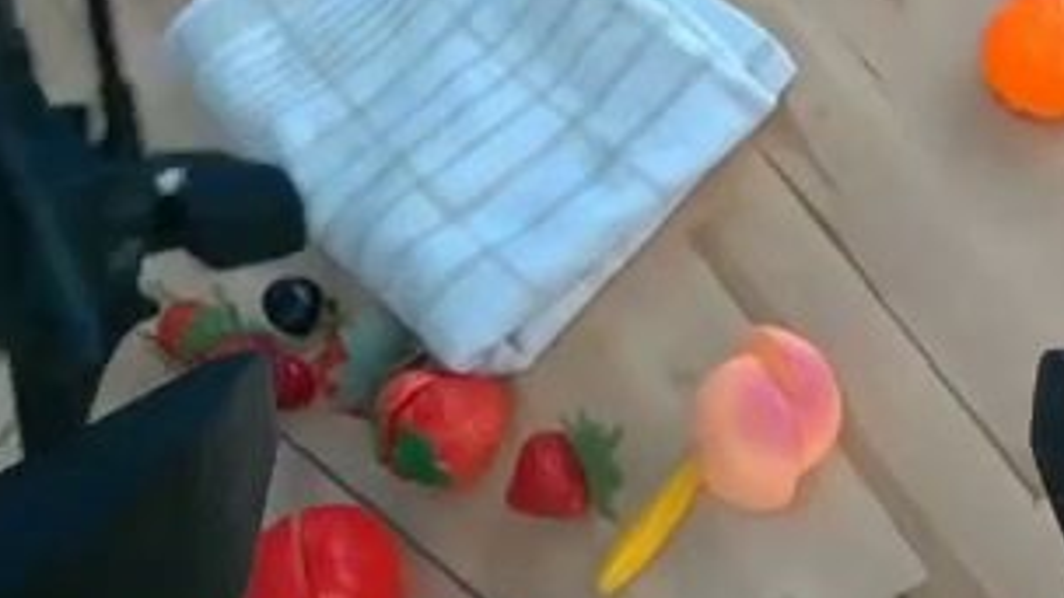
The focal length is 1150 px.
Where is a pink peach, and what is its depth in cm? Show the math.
Location: (768, 403)
Endpoints: (711, 487), (816, 351)
Span in pixels = √((816 - 711)² + (487 - 351)²) = 172 px
Real span ≈ 5.8 cm
Distance = focal length × real span / span in pixels = 1150 × 5.8 / 172 = 38.8 cm
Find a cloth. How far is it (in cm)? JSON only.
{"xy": [495, 82], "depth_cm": 47.8}
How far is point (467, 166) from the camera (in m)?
0.461
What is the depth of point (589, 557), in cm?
41.7
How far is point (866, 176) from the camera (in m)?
0.448
